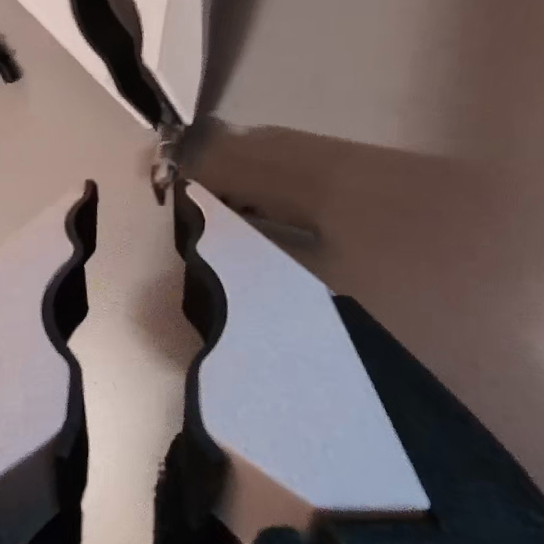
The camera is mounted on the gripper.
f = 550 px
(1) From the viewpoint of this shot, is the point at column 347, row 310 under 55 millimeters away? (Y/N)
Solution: N
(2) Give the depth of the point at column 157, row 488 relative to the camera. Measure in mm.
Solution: Close to 181 millimeters.
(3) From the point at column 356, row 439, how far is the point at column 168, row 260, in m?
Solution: Close to 0.113 meters.
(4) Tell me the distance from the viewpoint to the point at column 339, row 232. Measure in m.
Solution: Estimated at 0.179 meters.
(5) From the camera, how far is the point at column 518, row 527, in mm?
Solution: I'd say 71 millimeters.
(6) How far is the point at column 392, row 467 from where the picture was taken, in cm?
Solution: The point at column 392, row 467 sits about 7.4 centimeters away.
